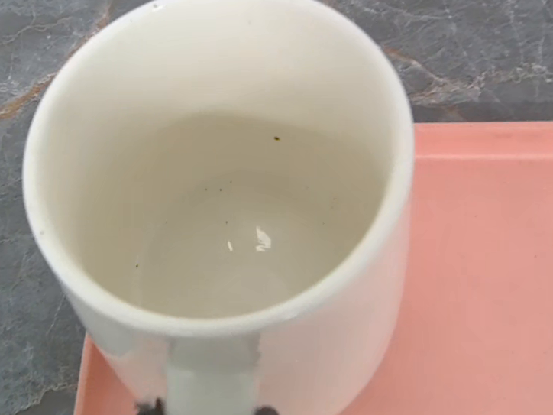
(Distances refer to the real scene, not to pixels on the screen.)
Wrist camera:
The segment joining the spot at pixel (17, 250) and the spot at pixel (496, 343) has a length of 6.9 inches.
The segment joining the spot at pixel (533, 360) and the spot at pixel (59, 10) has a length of 9.2 inches.
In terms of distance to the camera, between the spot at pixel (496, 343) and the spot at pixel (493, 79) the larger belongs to the spot at pixel (493, 79).
